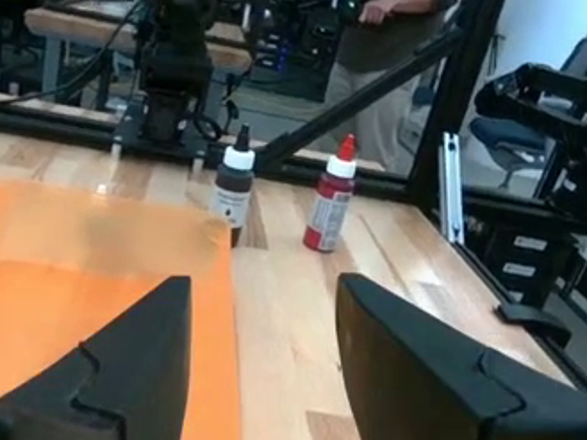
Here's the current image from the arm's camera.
Of the pair pixel (45,253) and pixel (188,132), the one farther out is pixel (188,132).
Relative to the camera, pixel (18,309) sits at a depth of 16 in.
From where the picture was taken, pixel (282,439) is about 14 in away.
Pixel (546,351) sits 22 in from the camera.
Pixel (429,59) sits 31 in from the camera.
The z-distance from the camera to pixel (8,376) is 13 in.
The distance separating pixel (45,253) and pixel (546,351) is roughly 18 in.
